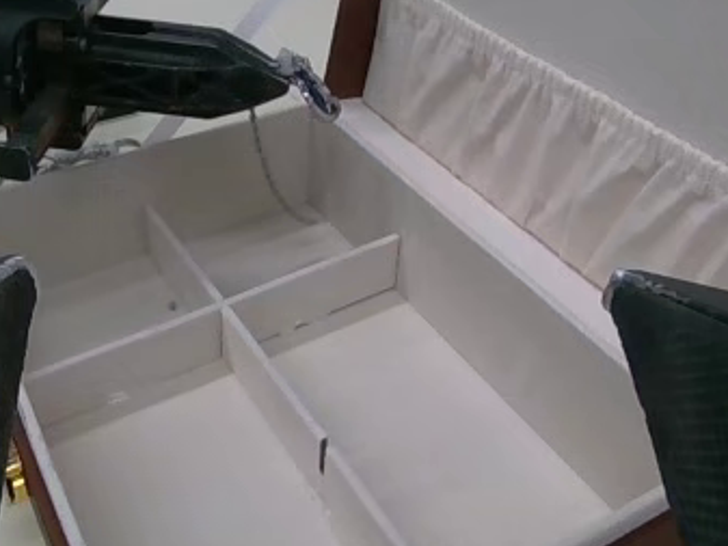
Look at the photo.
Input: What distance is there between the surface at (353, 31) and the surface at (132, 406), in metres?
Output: approximately 0.18 metres
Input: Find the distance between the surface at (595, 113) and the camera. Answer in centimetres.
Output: approximately 28 centimetres
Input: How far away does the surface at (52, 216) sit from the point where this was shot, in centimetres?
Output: approximately 32 centimetres
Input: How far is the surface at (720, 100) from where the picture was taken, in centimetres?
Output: approximately 25 centimetres
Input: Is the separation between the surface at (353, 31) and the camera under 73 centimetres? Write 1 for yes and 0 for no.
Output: 1
